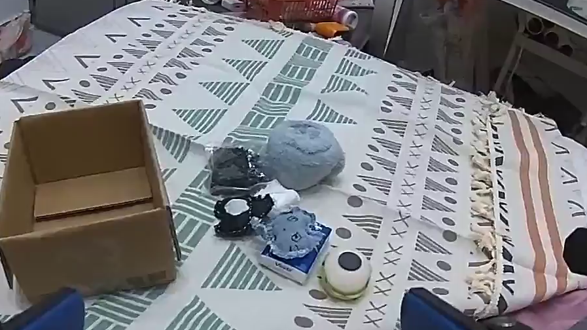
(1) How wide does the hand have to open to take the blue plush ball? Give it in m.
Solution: 0.089 metres wide.
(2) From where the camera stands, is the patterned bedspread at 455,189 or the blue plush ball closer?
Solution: The blue plush ball is in front.
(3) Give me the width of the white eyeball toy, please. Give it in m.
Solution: The white eyeball toy: about 0.050 metres.
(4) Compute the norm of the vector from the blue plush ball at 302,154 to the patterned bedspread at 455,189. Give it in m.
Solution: approx 0.244 metres
